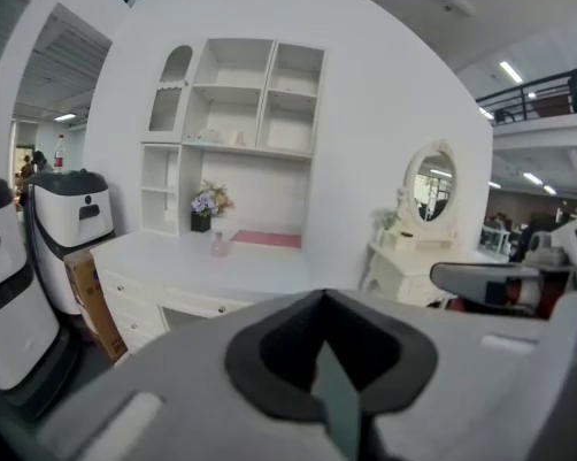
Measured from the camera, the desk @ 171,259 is 0.696 m away.
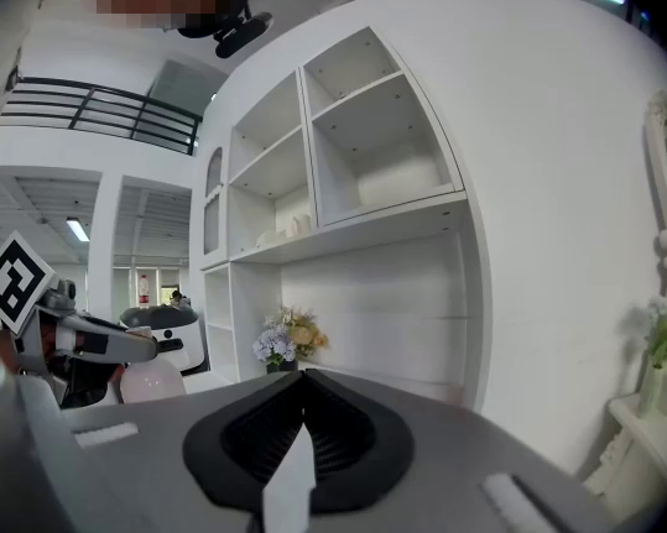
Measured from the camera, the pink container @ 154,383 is 0.116 m away.
